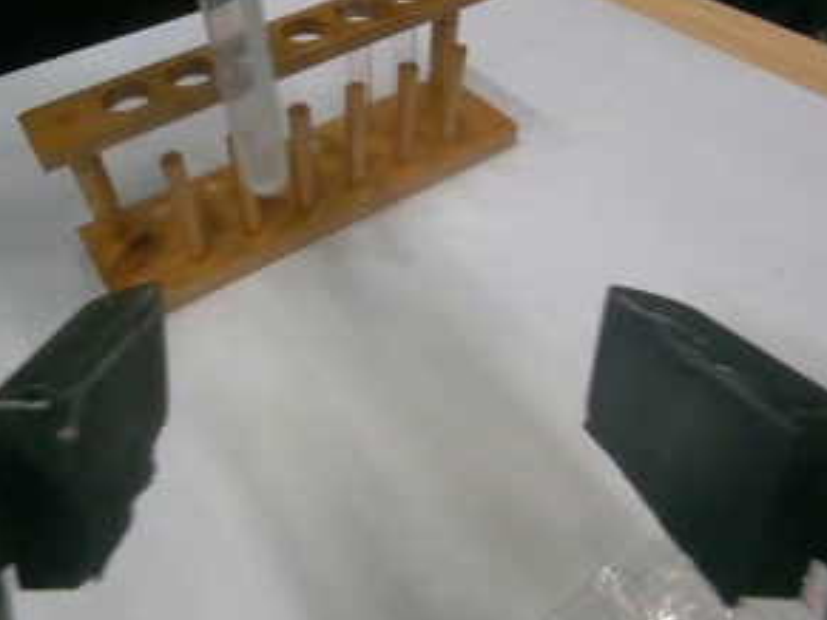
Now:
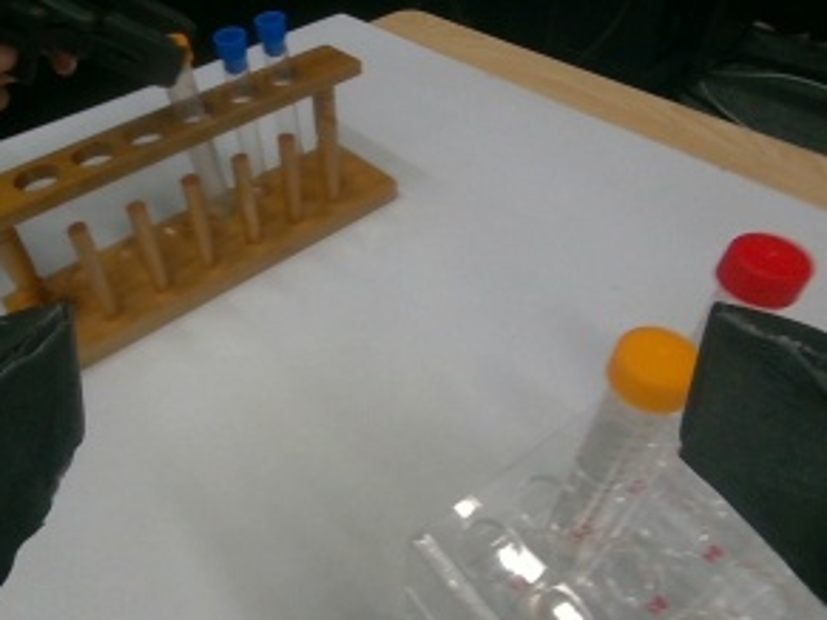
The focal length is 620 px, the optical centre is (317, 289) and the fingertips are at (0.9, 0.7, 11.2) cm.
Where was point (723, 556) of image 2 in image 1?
out of view
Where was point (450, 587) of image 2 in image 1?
out of view
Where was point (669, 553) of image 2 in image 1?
out of view
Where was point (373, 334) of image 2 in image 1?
[489, 302]
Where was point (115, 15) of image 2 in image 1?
out of view
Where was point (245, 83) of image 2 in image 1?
out of view
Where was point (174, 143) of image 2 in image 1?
[282, 65]
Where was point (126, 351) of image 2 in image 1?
[211, 298]
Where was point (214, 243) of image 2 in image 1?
[314, 184]
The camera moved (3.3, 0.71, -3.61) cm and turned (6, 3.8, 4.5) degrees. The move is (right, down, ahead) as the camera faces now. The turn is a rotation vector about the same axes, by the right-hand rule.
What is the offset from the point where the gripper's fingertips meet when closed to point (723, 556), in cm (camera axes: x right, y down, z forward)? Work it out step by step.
Same point in image 1: out of view, so can't triangulate
Estimated depth ≈ 16.9 cm
Right of the camera ≈ 11.2 cm
Down from the camera ≈ 7.4 cm
Offset = (right, down, depth) - fingertips = (11.2, 7.4, 16.9) - (0.9, 0.7, 11.2) = (10.3, 6.7, 5.7) cm
Would the fingertips close on that exact spot? no
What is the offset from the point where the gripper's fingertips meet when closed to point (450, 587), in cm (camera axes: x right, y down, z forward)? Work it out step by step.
Same point in image 1: out of view, so can't triangulate
Estimated depth ≈ 16.9 cm
Right of the camera = (x - centre x) × depth / focal length = (450 - 317) × 16.9 / 620 = 3.6 cm
Down from the camera = (y - centre y) × depth / focal length = (587 - 289) × 16.9 / 620 = 8.1 cm
Offset = (right, down, depth) - fingertips = (3.6, 8.1, 16.9) - (0.9, 0.7, 11.2) = (2.7, 7.4, 5.7) cm
Would the fingertips close on that exact spot? no
